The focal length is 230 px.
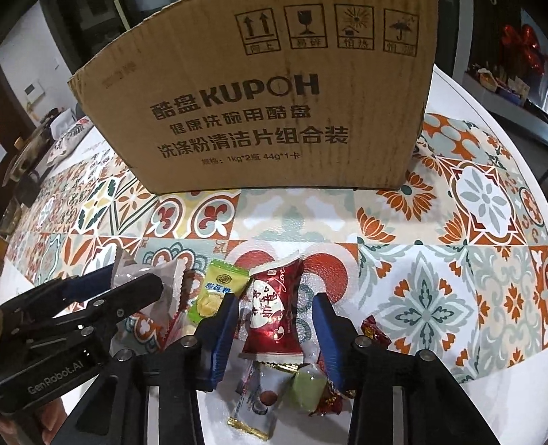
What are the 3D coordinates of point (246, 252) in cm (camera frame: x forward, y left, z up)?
(15.3, 1.9, -2.0)

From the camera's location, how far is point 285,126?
4.84 inches

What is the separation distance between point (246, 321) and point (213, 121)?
12.3 cm

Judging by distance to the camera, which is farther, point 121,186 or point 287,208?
point 121,186

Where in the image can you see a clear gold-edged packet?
[254, 407]

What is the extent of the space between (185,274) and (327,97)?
0.480ft

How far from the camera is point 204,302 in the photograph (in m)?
0.124

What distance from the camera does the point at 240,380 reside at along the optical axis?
106 mm

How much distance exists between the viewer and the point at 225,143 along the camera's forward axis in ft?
0.457

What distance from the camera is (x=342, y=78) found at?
0.090 metres

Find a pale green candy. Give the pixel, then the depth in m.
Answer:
[307,387], 0.092 m

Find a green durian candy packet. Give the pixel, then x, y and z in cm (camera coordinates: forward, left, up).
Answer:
(217, 290), at (12.9, 3.4, -4.1)

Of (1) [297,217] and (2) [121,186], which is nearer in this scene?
(1) [297,217]

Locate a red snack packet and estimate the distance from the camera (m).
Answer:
[274,312], 0.109 m

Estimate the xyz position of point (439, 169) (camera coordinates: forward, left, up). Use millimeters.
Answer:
(162, -151, 52)

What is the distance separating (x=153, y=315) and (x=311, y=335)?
10.4cm

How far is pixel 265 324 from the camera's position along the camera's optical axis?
10.7cm

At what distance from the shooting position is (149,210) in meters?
0.200

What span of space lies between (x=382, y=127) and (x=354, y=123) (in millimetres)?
17

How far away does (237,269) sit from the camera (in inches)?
5.65

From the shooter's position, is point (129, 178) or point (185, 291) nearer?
point (185, 291)
